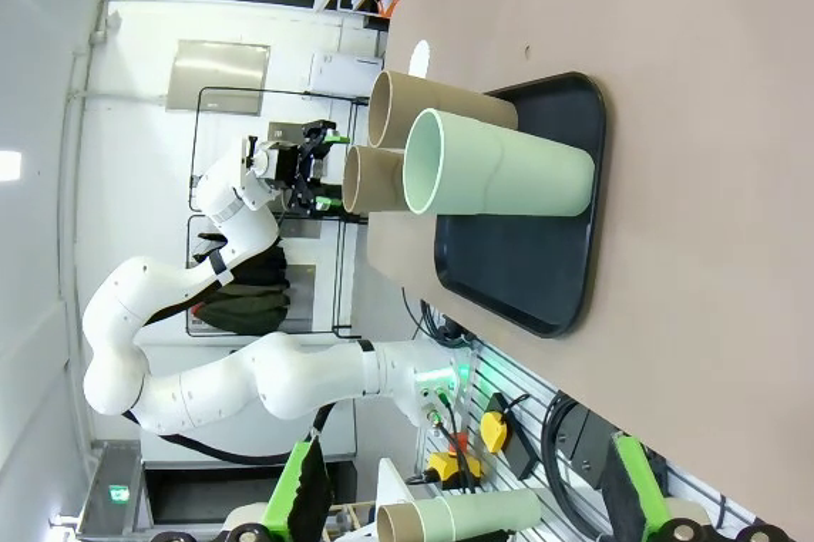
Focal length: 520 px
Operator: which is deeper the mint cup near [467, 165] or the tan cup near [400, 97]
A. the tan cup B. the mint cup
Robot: A
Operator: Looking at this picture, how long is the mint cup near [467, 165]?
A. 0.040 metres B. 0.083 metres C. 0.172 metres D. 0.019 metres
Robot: C
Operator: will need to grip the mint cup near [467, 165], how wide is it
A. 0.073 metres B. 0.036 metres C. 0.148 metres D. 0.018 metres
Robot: A
